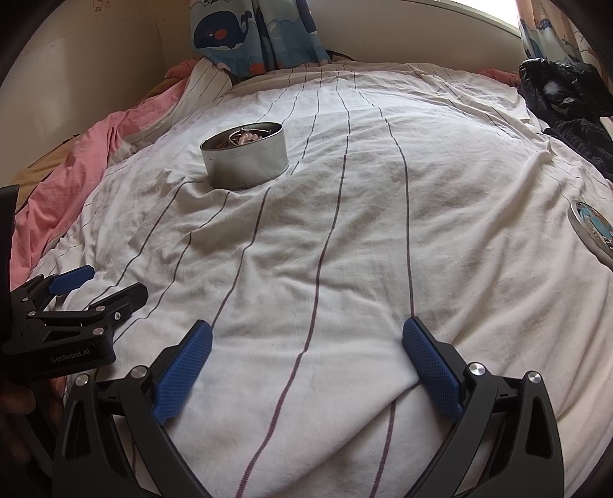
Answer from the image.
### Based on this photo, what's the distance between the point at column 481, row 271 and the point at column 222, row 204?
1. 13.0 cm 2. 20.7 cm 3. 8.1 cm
2

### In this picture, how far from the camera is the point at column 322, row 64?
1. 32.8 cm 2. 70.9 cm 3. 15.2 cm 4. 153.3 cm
2

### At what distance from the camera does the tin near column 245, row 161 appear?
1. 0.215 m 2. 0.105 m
1

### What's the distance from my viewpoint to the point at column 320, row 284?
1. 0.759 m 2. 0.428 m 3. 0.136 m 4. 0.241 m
3

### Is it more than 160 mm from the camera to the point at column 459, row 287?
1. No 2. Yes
1

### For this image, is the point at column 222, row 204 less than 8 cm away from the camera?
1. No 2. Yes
1

